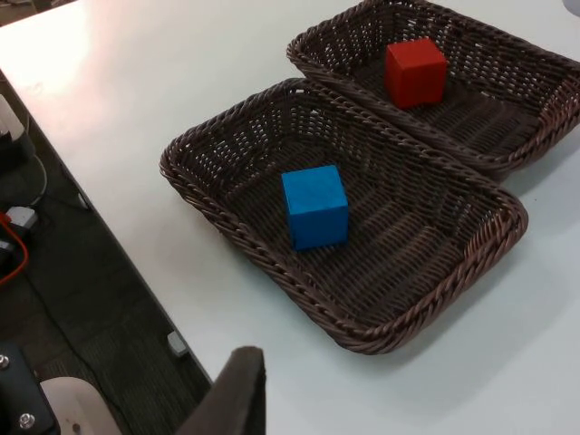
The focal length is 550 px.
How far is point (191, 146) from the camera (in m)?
0.524
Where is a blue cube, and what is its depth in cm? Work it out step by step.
Location: (317, 204)
Edge pixels: (310, 168), (322, 244)
Span in the image = sqrt((322 - 310)**2 + (244 - 168)**2) = 77 px
Real span ~ 6.7 cm
Depth = focal length * real span / span in the image = 550 * 6.7 / 77 = 47.9 cm
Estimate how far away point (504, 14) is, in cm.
75.4
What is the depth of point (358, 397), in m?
0.404
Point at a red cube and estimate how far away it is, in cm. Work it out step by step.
Location: (415, 62)
Edge pixels: (410, 41), (420, 103)
Span in the image = sqrt((420 - 410)**2 + (103 - 41)**2) = 63 px
Real span ~ 6.5 cm
Depth = focal length * real span / span in the image = 550 * 6.5 / 63 = 56.7 cm
